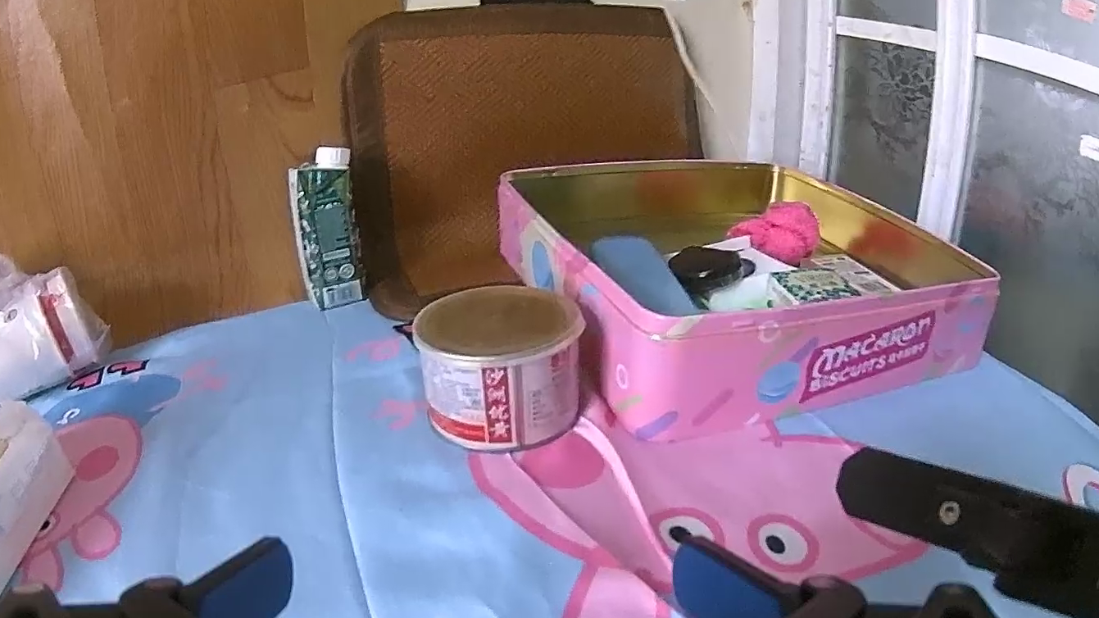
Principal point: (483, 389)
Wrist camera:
Q: Please state where the bagged white roll is relative to the camera as three numbers (x, y, z) in millimeters, using axes x right, y down, z forward.
A: -362, -47, 353
